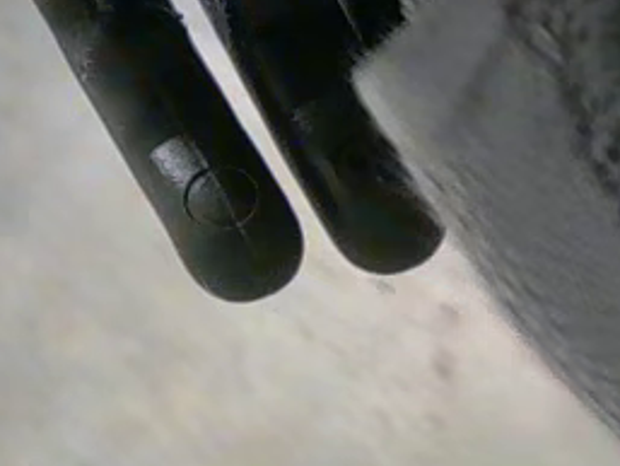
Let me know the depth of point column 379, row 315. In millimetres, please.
702 mm
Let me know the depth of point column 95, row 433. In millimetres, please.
790 mm
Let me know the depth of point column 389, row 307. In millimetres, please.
700 mm
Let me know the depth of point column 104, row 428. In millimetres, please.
786 mm
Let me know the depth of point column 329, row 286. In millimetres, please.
740 mm
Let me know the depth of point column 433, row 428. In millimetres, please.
635 mm
